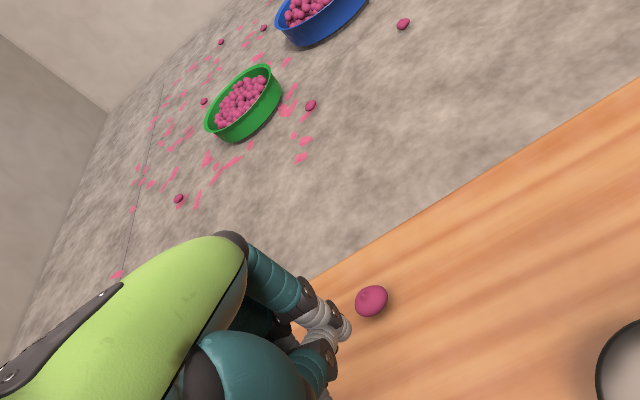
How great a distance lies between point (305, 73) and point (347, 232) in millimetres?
1594

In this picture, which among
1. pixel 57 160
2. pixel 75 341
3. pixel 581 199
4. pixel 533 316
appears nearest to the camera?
pixel 75 341

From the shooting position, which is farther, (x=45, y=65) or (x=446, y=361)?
(x=45, y=65)

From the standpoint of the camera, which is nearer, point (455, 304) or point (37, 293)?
point (455, 304)

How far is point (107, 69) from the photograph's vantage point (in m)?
5.888

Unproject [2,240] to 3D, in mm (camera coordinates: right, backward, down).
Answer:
(-3052, -3766, 389)

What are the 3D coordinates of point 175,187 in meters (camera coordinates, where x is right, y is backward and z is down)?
(-1.165, -3.159, -0.101)

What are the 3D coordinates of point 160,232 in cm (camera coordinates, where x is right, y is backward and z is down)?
(-116.9, -287.2, 23.8)

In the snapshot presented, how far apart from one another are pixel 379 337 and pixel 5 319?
162.50 inches

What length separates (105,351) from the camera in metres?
0.077

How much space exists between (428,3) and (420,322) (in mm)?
2451

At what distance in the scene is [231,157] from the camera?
9.397 feet

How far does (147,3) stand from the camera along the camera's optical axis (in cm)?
543.2

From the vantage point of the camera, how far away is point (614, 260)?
395 millimetres

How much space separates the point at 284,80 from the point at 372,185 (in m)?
1.587

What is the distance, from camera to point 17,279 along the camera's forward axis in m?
3.676

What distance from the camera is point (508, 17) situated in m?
1.925

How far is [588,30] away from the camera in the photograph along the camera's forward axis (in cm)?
159.5

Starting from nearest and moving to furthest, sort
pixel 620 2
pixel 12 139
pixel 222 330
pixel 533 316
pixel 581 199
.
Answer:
pixel 222 330
pixel 533 316
pixel 581 199
pixel 620 2
pixel 12 139

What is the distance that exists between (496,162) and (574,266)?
118.6cm

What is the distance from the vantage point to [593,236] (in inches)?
16.49

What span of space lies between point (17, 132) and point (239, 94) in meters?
3.350

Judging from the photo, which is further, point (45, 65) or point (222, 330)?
point (45, 65)
